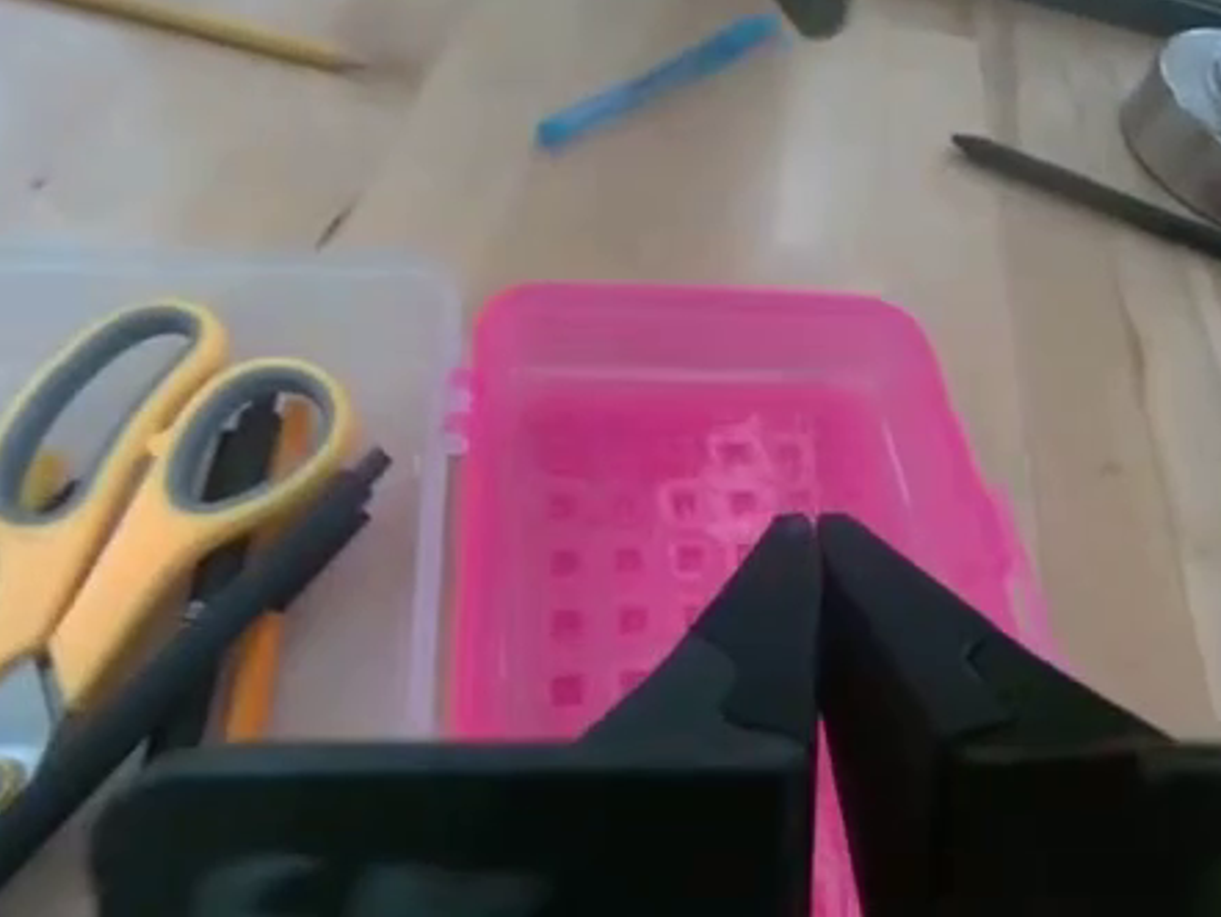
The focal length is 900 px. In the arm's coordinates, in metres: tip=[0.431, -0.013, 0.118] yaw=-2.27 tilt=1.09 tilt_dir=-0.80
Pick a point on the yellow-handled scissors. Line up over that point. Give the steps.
Yellow-handled scissors: at (95, 556)
Where the gripper would land: (675, 855)
Offset right in the picture ≈ -0.134 m
Offset up in the picture ≈ 0.048 m
Picture right, in the arm's axes = (cos(yaw), sin(yaw)) = (cos(-2.27), sin(-2.27)) = (-0.644, -0.765)
Picture up, in the arm's axes = (-sin(yaw), cos(yaw)) = (0.765, -0.644)
Move = offset right × picture right + offset up × picture up = -0.134 × (-0.644, -0.765) + 0.048 × (0.765, -0.644) = (0.123, 0.072) m
Goal = tip + move = (0.431, -0.013) + (0.123, 0.072) = (0.554, 0.059) m
Distance to move = √(0.123² + 0.072²) = 0.143 m
Already lined up (within 0.02 m)? 0.143 ≥ 0.02, so no
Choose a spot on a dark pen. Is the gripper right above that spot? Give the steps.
Dark pen: at (998, 158)
Where the gripper would land: (675, 855)
Offset right in the picture ≈ 0.125 m
Offset up in the picture ≈ 0.283 m
Picture right, in the arm's axes = (cos(yaw), sin(yaw)) = (cos(-2.27), sin(-2.27)) = (-0.644, -0.765)
Picture up, in the arm's axes = (-sin(yaw), cos(yaw)) = (0.765, -0.644)
Move = offset right × picture right + offset up × picture up = 0.125 × (-0.644, -0.765) + 0.283 × (0.765, -0.644) = (0.136, -0.278) m
Goal = tip + move = (0.431, -0.013) + (0.136, -0.278) = (0.567, -0.291) m
Distance to move = √(0.136² + (-0.278)²) = 0.309 m
Lined up (within 0.02 m)? 0.309 ≥ 0.02, so no
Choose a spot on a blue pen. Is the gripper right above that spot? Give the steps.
Blue pen: at (752, 31)
Where the gripper would land: (675, 855)
Offset right in the picture ≈ 0.015 m
Offset up in the picture ≈ 0.349 m
Picture right, in the arm's axes = (cos(yaw), sin(yaw)) = (cos(-2.27), sin(-2.27)) = (-0.644, -0.765)
Picture up, in the arm's axes = (-sin(yaw), cos(yaw)) = (0.765, -0.644)
Move = offset right × picture right + offset up × picture up = 0.015 × (-0.644, -0.765) + 0.349 × (0.765, -0.644) = (0.257, -0.236) m
Goal = tip + move = (0.431, -0.013) + (0.257, -0.236) = (0.688, -0.249) m
Distance to move = √(0.257² + (-0.236)²) = 0.349 m
Lined up (within 0.02 m)? 0.349 ≥ 0.02, so no
